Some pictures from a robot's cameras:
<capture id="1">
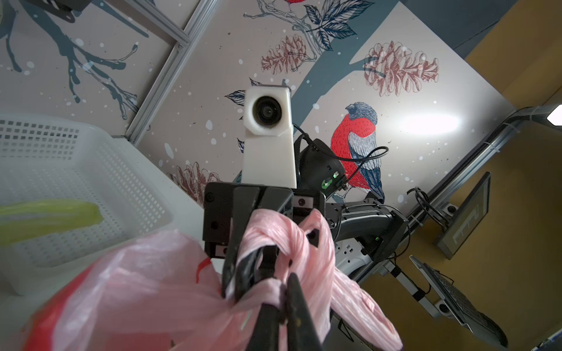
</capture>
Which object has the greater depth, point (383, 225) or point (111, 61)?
Point (111, 61) is further away.
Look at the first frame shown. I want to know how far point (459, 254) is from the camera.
Roughly 75.7 centimeters from the viewpoint.
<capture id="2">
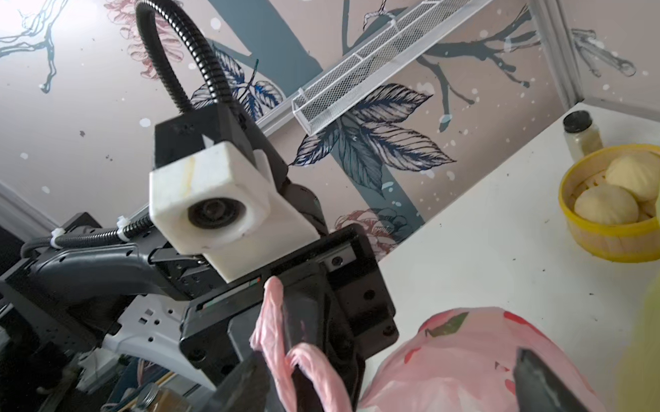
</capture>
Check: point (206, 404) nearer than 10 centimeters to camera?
Yes
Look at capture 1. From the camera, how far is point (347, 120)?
The camera is 70.8 centimeters from point (347, 120).
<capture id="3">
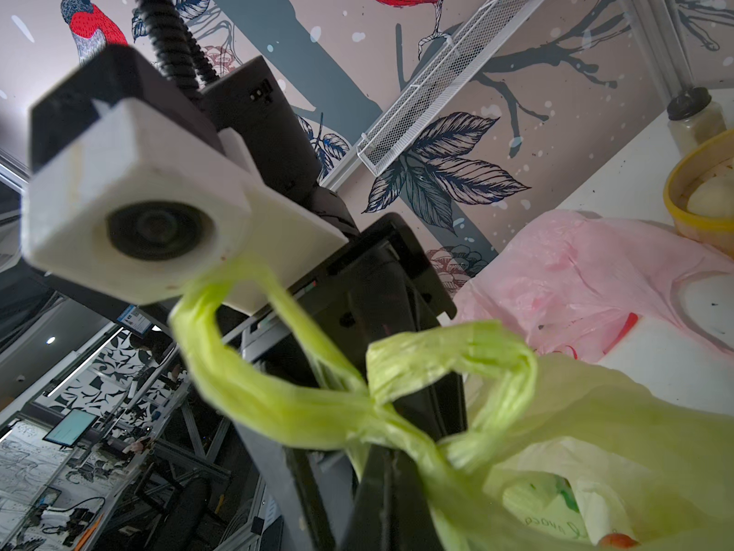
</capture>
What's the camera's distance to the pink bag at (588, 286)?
It's about 44.4 centimeters away.
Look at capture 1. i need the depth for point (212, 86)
That's 75.3 centimeters.
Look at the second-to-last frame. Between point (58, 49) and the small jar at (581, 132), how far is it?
roughly 85.7 centimeters
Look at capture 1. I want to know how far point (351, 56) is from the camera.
Point (351, 56) sits about 67.5 centimeters away.
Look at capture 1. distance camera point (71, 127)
Maybe 46.9 centimeters.
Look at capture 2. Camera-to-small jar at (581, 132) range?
It's about 48.7 centimeters away.
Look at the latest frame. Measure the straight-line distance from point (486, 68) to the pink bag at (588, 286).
Roughly 42.5 centimeters.
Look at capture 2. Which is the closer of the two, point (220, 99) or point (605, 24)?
Pretty sure it's point (220, 99).
